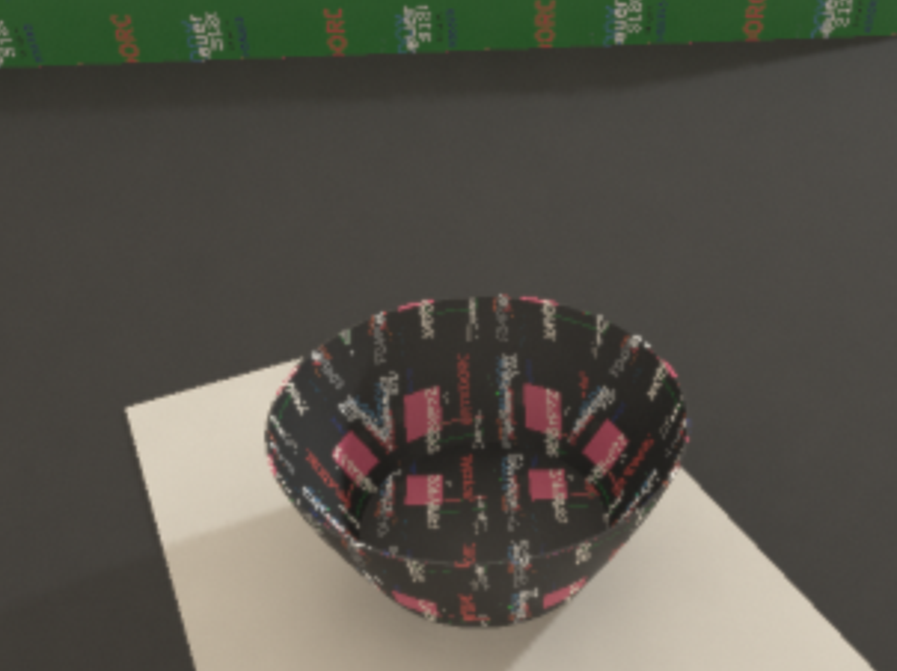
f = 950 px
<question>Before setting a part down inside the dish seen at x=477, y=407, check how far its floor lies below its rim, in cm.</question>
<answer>5.9</answer>
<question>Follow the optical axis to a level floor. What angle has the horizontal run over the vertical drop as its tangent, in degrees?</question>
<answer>56</answer>
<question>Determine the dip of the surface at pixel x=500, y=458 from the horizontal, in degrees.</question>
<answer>1</answer>
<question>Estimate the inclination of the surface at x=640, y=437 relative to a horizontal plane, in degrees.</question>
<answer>66</answer>
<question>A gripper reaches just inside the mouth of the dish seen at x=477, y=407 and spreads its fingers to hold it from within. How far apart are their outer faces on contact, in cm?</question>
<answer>14.7</answer>
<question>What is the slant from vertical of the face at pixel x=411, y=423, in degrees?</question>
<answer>26</answer>
